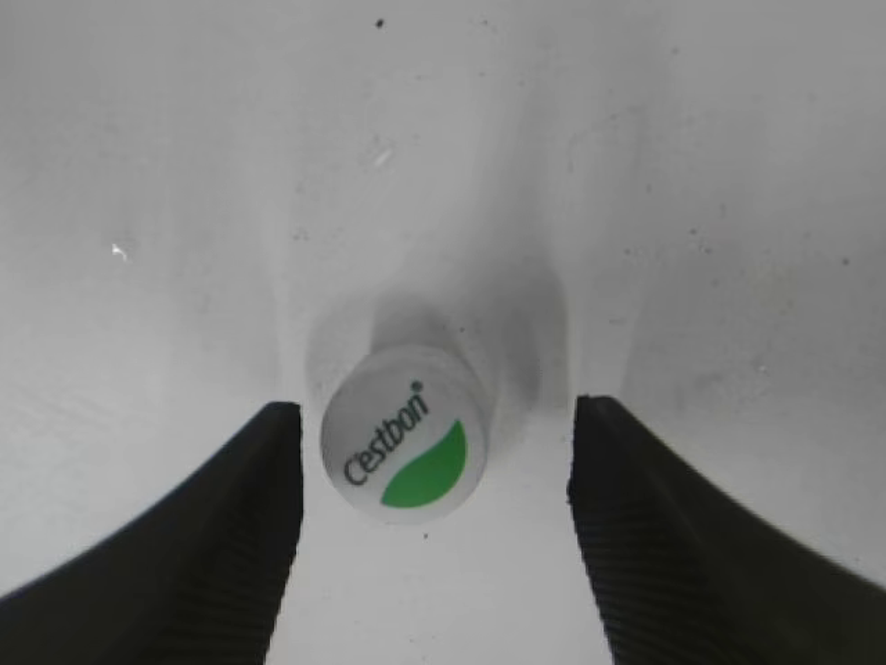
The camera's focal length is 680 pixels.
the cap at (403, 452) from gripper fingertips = 0.3 in
